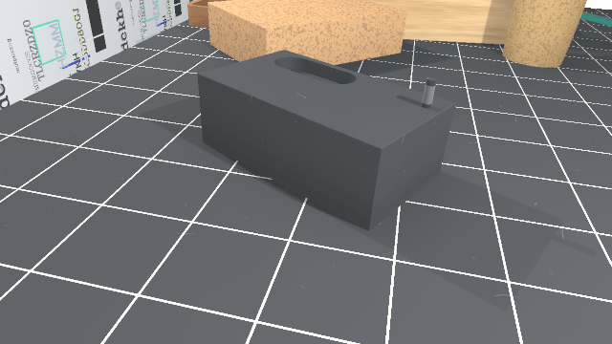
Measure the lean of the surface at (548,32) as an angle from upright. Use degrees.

~2 degrees

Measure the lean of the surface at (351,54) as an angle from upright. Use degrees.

~0 degrees

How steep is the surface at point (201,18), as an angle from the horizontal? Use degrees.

~90 degrees

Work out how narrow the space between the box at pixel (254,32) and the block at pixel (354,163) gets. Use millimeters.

~78 mm

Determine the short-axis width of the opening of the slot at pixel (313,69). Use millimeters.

~27 mm

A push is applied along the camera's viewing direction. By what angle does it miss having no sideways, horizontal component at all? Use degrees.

~59 degrees

